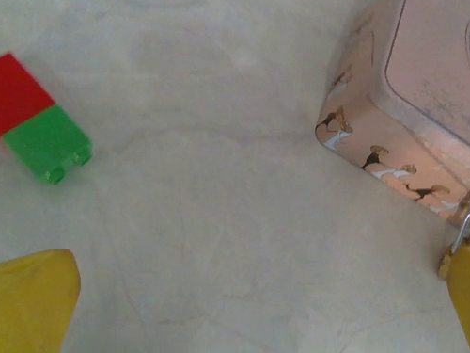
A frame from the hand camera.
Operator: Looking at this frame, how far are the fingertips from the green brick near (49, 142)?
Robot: 148 mm.
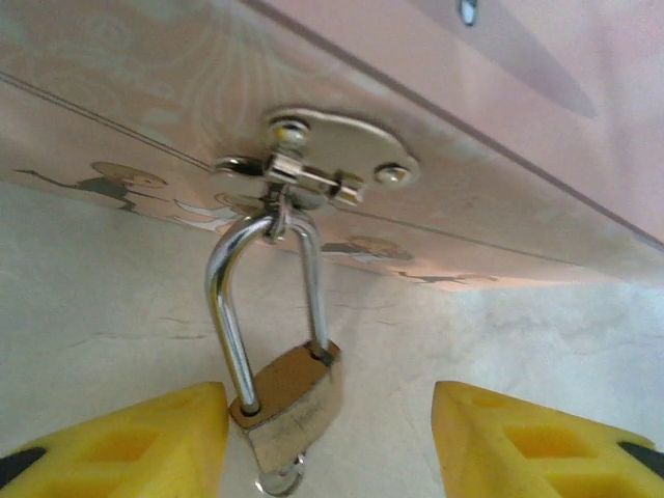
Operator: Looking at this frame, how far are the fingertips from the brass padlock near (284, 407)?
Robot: 12 mm.
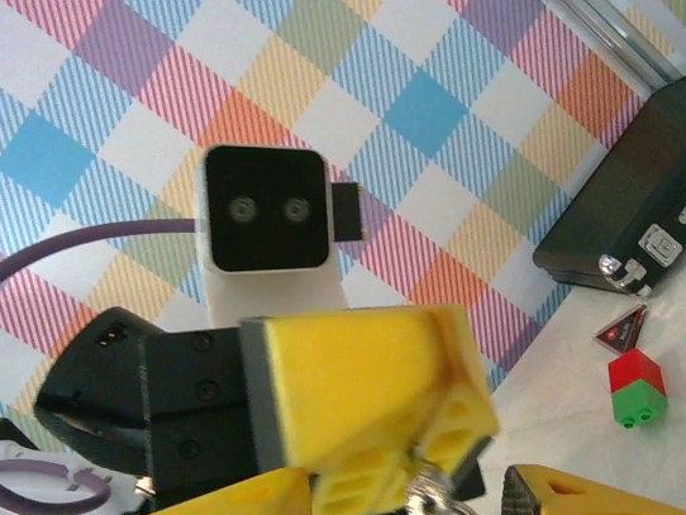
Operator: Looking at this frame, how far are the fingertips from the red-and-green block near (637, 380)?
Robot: 381 mm.
